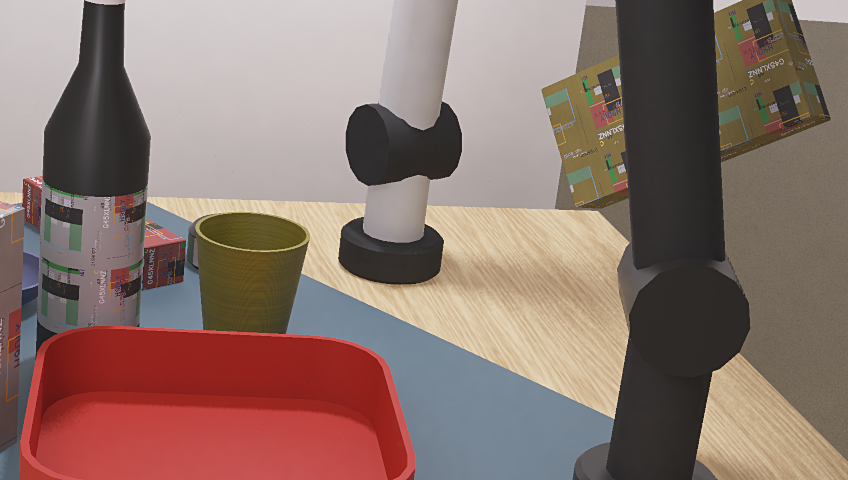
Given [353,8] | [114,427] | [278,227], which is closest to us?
[114,427]

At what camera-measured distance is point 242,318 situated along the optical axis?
1.250 meters

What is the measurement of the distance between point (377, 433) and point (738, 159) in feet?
10.722

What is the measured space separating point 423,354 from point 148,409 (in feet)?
0.839

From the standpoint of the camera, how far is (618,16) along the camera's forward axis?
98.1 cm

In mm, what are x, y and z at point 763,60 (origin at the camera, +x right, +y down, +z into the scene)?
(232, -123, 1096)

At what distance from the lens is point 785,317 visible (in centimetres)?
321.5

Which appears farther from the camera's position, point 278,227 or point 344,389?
point 278,227

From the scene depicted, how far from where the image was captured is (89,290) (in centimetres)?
116.3

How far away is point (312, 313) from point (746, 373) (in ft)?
1.224

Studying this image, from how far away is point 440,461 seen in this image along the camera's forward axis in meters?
1.144

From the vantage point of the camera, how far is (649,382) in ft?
3.412

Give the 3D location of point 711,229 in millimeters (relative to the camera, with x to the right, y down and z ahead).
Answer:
(181, -7, 1007)

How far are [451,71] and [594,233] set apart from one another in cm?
27.6

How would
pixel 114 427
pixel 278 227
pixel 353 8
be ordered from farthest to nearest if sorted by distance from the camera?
1. pixel 353 8
2. pixel 278 227
3. pixel 114 427

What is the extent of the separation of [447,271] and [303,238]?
25.8 centimetres

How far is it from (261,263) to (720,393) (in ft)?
1.290

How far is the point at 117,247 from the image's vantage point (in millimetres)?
1159

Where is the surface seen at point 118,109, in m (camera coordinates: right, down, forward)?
(-0.216, -0.092, 1.134)

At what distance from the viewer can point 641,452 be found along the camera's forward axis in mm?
1056

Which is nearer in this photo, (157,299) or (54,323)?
(54,323)

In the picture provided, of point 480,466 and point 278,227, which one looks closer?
point 480,466

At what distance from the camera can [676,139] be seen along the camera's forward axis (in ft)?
3.216
